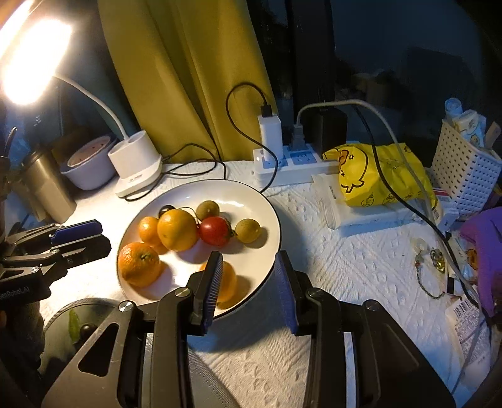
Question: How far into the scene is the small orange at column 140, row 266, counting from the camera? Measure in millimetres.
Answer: 157

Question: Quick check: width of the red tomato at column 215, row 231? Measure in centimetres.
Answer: 3.2

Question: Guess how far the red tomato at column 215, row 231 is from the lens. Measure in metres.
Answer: 0.182

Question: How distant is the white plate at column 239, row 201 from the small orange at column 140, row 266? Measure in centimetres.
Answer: 13.1

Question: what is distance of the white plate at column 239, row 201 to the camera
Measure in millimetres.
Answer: 226

